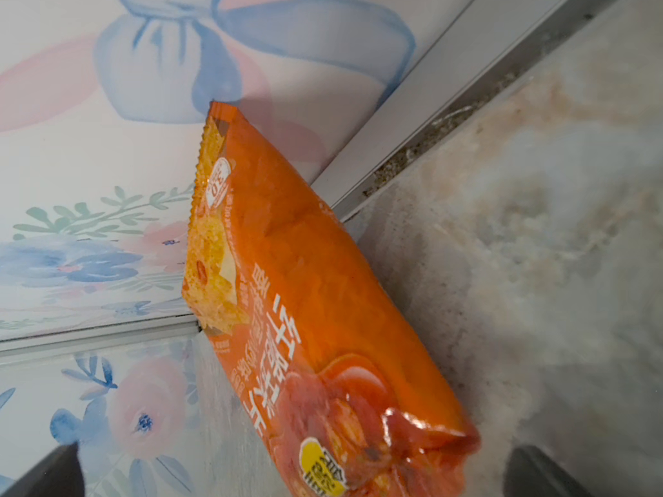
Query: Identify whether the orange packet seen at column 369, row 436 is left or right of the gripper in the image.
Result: Right
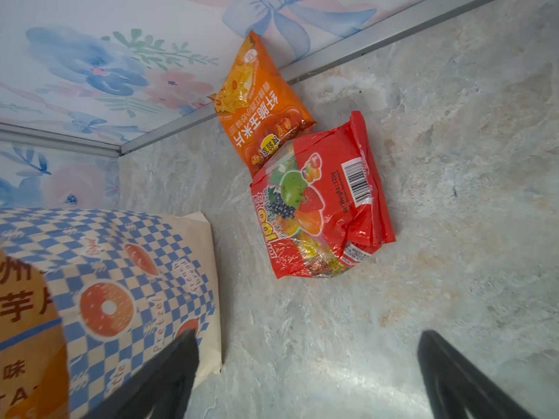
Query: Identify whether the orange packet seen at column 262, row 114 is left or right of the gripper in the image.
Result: Left
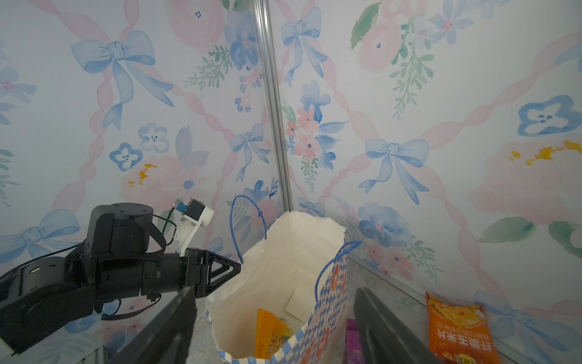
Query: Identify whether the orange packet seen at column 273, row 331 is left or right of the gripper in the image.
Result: Left
